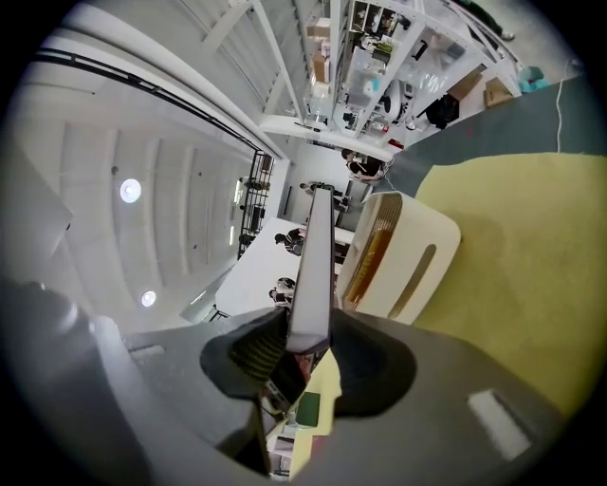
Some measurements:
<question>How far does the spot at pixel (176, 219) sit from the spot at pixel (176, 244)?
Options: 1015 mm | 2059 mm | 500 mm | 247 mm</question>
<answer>1015 mm</answer>
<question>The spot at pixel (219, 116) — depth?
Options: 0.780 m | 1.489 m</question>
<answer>1.489 m</answer>
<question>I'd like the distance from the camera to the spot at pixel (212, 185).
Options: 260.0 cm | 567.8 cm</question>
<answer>567.8 cm</answer>
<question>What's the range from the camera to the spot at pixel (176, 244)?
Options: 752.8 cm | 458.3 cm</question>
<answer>458.3 cm</answer>
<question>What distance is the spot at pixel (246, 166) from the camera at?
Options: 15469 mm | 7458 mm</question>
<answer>7458 mm</answer>
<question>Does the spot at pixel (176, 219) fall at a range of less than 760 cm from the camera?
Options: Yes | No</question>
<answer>Yes</answer>
